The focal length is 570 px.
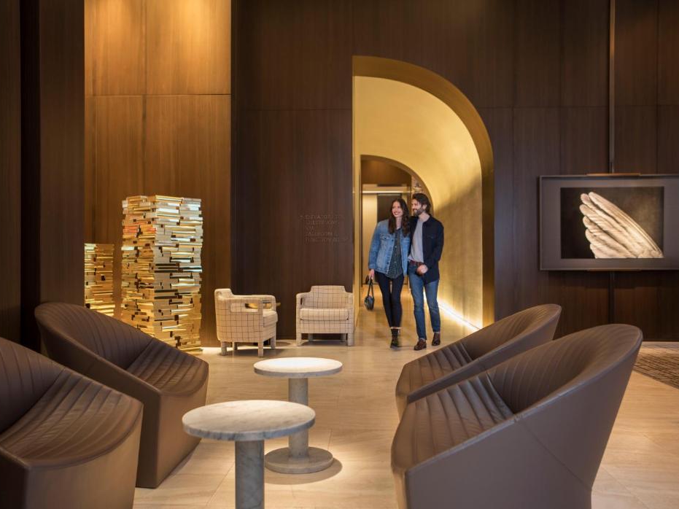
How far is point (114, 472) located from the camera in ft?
7.26

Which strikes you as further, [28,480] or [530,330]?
[530,330]

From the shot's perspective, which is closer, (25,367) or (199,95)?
(25,367)

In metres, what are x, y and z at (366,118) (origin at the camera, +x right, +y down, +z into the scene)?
(0.55, -2.75, 11.51)

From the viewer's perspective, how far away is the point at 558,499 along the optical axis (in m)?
1.91

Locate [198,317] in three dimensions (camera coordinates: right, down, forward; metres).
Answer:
(-1.64, 0.74, 6.67)

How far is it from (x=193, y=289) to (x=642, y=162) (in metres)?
5.92

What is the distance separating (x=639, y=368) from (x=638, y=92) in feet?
12.4

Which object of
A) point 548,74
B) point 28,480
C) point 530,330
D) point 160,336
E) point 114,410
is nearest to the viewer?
point 28,480

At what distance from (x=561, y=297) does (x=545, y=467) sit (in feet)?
19.7

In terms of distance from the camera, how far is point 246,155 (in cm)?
769

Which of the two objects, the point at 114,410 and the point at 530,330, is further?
the point at 530,330

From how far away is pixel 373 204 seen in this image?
20792 mm

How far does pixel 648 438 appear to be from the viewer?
11.6 ft

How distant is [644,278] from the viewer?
7.35 m

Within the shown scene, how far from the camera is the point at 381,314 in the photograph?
424 inches

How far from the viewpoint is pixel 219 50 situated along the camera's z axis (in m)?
7.14

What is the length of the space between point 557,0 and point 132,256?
6.34 meters

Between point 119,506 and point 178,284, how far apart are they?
14.4ft

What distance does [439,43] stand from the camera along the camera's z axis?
765 cm

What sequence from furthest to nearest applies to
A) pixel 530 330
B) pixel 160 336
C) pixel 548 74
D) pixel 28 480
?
pixel 548 74 > pixel 160 336 > pixel 530 330 > pixel 28 480

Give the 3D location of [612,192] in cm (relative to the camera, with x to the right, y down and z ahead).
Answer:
(353, -80, 729)

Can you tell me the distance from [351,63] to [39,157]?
5.06 metres
